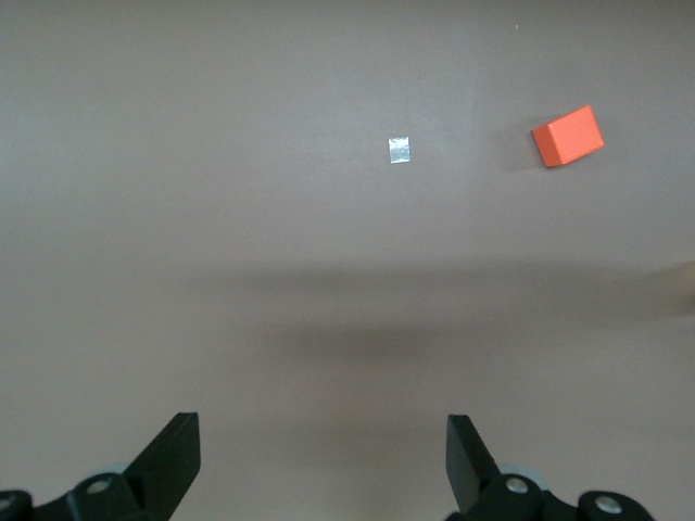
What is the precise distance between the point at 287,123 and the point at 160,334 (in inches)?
13.05

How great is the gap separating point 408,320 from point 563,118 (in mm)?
299

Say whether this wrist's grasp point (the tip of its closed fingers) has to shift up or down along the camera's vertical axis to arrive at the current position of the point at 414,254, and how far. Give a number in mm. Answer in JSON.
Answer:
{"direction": "up", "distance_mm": 76}

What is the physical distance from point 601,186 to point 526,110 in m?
0.133

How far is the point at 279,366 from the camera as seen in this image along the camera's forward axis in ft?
1.882

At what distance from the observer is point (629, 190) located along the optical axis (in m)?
0.516

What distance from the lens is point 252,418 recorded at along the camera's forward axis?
58.8 centimetres

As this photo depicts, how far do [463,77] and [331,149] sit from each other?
18.0 centimetres

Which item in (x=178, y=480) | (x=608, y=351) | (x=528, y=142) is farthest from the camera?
(x=608, y=351)

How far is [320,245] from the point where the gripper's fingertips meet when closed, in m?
0.391

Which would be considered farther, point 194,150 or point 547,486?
point 547,486

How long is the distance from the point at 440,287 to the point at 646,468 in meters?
0.386

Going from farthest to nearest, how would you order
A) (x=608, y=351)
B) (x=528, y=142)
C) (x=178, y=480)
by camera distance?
(x=608, y=351) → (x=528, y=142) → (x=178, y=480)

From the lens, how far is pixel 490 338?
554 millimetres

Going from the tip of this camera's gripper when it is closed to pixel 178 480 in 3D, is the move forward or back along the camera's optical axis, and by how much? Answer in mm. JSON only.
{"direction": "back", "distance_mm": 32}

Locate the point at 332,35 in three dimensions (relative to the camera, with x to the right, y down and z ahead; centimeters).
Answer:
(-2.2, -27.6, 50.3)

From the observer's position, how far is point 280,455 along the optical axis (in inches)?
23.44

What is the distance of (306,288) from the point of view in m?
0.554

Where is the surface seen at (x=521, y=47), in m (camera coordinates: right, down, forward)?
(0.203, -0.259, 0.495)

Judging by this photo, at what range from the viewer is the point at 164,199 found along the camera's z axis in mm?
543

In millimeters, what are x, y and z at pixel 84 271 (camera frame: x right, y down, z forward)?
(-360, 9, 564)

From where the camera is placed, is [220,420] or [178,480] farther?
[220,420]

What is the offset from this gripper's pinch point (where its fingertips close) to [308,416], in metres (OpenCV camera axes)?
(-0.048, 0.148, 0.419)

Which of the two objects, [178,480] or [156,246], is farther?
[156,246]

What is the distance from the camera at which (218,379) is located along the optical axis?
58.0 cm

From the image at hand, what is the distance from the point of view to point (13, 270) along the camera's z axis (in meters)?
0.568

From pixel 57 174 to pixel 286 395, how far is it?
421 mm
